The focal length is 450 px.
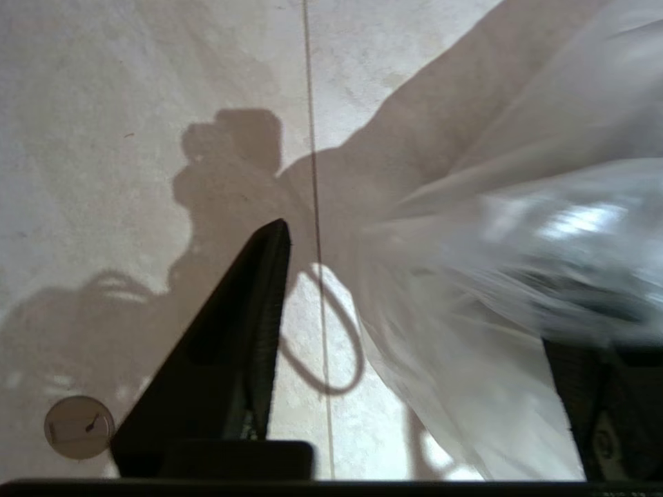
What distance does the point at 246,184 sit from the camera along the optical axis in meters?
0.401

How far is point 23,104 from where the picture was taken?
39.2cm

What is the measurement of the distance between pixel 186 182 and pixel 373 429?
0.286 m

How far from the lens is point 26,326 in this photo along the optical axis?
15.96 inches

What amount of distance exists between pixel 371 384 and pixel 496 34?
344 millimetres

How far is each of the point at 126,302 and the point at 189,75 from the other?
0.207m

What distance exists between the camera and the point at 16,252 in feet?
1.314

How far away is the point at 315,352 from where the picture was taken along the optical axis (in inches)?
16.32

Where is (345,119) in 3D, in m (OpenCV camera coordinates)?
(0.011, -0.115, 0.401)

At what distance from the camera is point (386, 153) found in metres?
0.404

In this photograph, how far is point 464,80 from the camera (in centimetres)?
40.4

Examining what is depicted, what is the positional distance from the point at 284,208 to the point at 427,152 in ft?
0.458

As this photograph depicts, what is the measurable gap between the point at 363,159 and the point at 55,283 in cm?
29.1

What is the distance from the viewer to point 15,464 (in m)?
0.414

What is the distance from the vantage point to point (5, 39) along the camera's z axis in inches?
15.24

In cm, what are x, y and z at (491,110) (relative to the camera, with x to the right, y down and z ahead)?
(14.6, -12.8, 40.6)

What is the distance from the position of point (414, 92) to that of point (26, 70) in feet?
1.080

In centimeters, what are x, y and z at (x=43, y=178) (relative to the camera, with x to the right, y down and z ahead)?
(-24.8, -6.0, 39.7)
